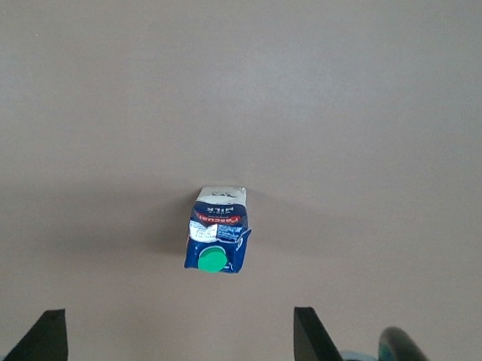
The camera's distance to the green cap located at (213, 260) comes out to 18 inches.
